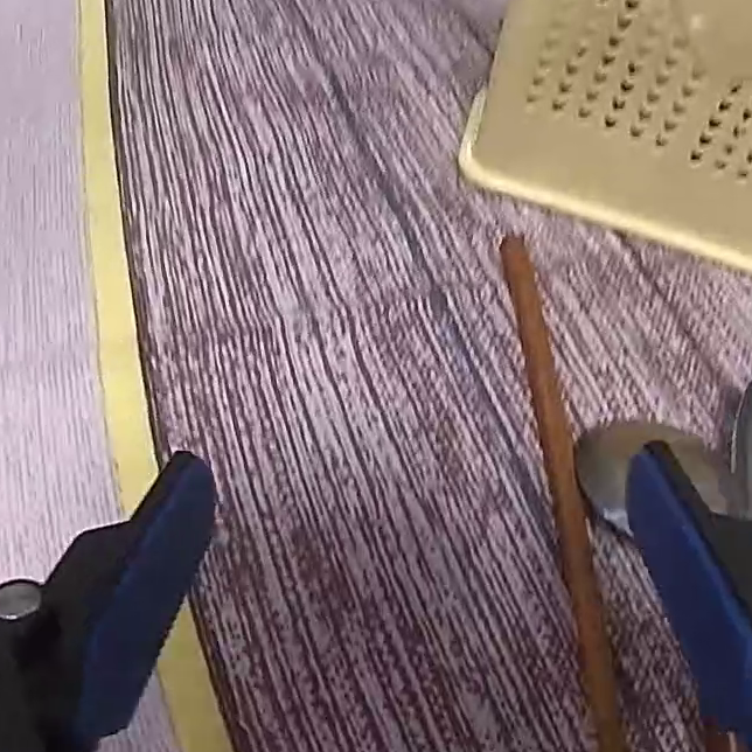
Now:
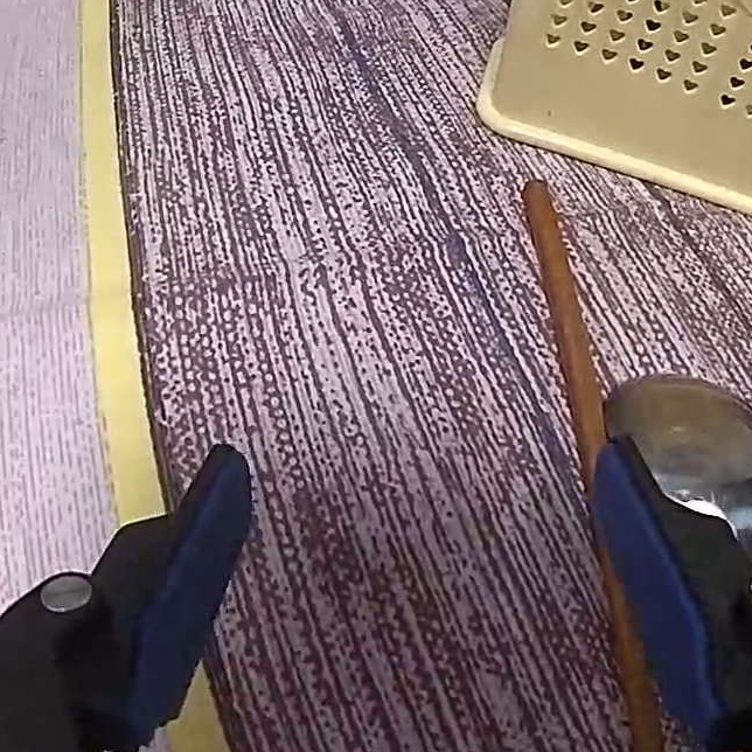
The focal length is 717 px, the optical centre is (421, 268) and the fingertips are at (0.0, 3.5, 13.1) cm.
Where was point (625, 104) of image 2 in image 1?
[599, 160]
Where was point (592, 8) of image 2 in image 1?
[569, 72]
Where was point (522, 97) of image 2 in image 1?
[502, 153]
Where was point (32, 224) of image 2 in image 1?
[40, 273]
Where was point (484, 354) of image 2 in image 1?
[463, 401]
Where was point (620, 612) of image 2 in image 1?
[588, 636]
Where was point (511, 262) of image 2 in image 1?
[489, 313]
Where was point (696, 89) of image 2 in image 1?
[666, 147]
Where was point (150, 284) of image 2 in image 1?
[154, 334]
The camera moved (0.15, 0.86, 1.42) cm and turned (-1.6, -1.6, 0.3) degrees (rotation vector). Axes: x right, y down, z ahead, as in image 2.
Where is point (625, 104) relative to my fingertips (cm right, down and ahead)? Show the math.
Same point in image 1: (599, 160)
Lens distortion: too large to triangulate
Depth ~ 21.1 cm
Right of the camera ~ 6.3 cm
Down from the camera ~ -5.0 cm
Offset = (right, down, depth) - fingertips = (6.3, -5.0, 21.1) - (0.0, 3.5, 13.1) = (6.3, -8.5, 8.0) cm
Is that point where the fingertips would close? no
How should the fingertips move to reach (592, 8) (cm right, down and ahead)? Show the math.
Same point in image 1: (569, 72)
Lens distortion: too large to triangulate
Depth ~ 19.3 cm
Right of the camera ~ 4.9 cm
Down from the camera ~ -7.5 cm
Offset = (right, down, depth) - fingertips = (4.9, -7.5, 19.3) - (0.0, 3.5, 13.1) = (4.9, -11.0, 6.2) cm
Is that point where the fingertips would close? no
